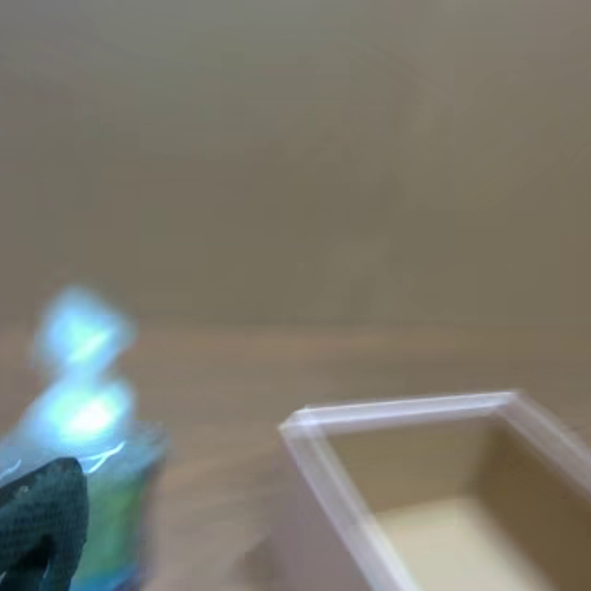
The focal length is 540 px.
Query: from the fingertips, is the bottle at pixel column 71, row 409 under 400 mm away
Result: yep
Query: How far is the container at pixel column 398, row 417 from the end effector fingertips? Reply in plain English.
Result: I estimate 277 mm.
